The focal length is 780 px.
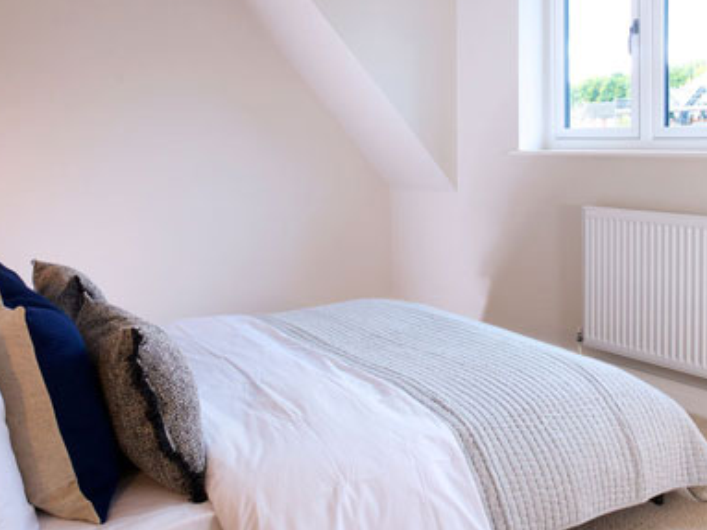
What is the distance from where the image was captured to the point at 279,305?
15.0 feet

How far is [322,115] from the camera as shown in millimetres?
4593

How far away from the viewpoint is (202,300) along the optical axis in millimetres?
4326

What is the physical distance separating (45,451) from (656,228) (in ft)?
7.86

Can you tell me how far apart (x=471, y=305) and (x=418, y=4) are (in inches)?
65.0

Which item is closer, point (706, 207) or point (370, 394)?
point (370, 394)

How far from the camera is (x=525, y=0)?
3.73m

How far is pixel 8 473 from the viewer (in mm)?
1482

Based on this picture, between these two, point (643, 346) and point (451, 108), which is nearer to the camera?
point (643, 346)

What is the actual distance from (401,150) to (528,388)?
2.52m

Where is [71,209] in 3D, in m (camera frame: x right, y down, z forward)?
(-1.33, -0.27, 3.92)

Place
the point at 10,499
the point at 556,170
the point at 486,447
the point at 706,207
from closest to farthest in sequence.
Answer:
the point at 10,499 → the point at 486,447 → the point at 706,207 → the point at 556,170

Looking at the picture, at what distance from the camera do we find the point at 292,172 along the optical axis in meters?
4.52

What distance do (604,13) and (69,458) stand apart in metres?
3.05

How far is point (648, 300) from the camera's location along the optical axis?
3.14 metres

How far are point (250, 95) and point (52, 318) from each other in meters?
2.85

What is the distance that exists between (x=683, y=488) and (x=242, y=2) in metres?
3.32

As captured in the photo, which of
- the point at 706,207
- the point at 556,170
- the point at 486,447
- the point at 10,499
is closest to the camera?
the point at 10,499

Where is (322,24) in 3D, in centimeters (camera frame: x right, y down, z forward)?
(-15, -118, 381)

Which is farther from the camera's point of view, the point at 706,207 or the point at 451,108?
the point at 451,108

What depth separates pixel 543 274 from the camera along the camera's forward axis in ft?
12.5

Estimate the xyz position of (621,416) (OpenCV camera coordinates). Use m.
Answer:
(0.73, 0.41, 2.08)

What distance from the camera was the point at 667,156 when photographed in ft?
10.0
